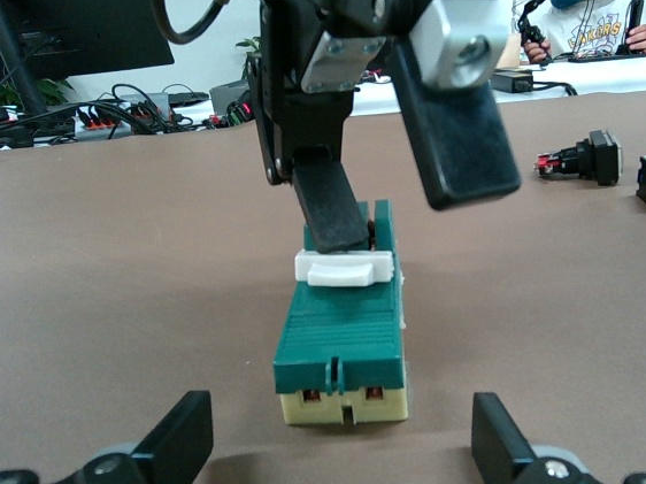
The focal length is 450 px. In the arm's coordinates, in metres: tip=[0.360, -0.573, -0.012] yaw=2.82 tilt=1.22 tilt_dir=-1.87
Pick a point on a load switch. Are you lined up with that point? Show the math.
Load switch: pixel (341, 333)
Where the gripper would land if it went straight down: (343, 418)
Offset right in the image ≈ 0.003 m
Offset up in the image ≈ 0.007 m
Image right, in the arm's axes = (cos(yaw), sin(yaw)) = (cos(2.82), sin(2.82)) = (-0.949, 0.316)
Image up, in the arm's axes = (-sin(yaw), cos(yaw)) = (-0.316, -0.949)
Move = offset right × image right + offset up × image up = 0.003 × (-0.949, 0.316) + 0.007 × (-0.316, -0.949) = (-0.005, -0.006) m
Target = tip + move = (0.360, -0.573) + (-0.005, -0.006) = (0.355, -0.579) m
Length of the move = √((-0.005)² + (-0.006)²) = 0.008 m
Lined up (within 0.02 m)? 0.008 < 0.02, so yes
